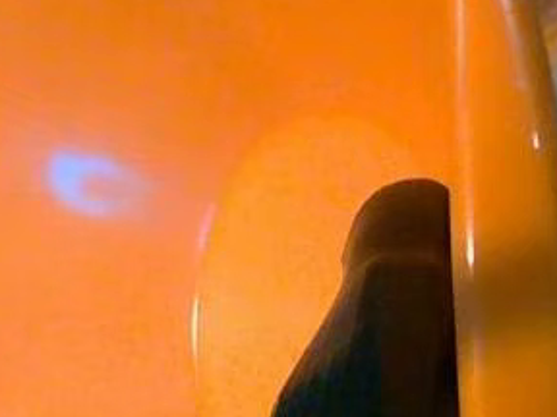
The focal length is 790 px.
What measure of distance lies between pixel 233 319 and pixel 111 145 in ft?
0.17

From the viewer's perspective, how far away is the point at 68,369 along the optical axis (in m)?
0.20

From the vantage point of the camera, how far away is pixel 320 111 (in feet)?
0.53

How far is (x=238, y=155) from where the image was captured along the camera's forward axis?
0.604 ft

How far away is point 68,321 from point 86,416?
0.075 feet

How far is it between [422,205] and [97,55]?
0.12 meters

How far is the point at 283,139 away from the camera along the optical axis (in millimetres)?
173

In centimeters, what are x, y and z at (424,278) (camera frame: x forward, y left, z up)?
(7.1, -1.3, -0.6)

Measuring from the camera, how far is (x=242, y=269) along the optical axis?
0.18 metres

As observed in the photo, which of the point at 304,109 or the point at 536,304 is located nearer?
the point at 536,304

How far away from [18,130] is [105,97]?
0.02 meters

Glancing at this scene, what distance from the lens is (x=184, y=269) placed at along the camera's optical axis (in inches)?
7.71

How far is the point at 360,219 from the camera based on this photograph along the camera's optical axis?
89mm

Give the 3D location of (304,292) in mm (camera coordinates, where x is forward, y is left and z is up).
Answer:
(163, -6, -17)

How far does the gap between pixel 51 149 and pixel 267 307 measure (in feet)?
0.23

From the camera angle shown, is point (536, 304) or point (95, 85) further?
point (95, 85)

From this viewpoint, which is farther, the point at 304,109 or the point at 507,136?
the point at 304,109

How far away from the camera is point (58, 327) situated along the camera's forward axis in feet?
0.67

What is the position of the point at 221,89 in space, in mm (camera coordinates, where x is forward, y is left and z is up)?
(179, 12, 26)

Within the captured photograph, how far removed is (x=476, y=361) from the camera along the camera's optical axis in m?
0.06

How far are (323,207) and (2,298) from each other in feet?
0.29
